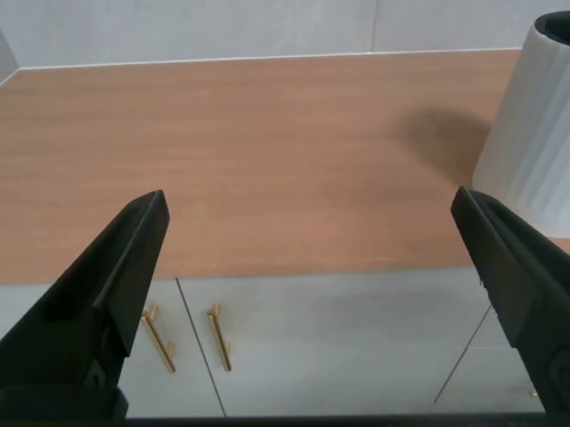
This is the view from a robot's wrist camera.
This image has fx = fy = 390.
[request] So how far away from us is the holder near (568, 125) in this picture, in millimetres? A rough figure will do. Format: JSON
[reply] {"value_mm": 352}
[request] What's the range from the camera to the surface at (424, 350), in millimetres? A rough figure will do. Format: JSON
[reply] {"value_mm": 609}
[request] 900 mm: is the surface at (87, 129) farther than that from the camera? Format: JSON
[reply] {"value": false}
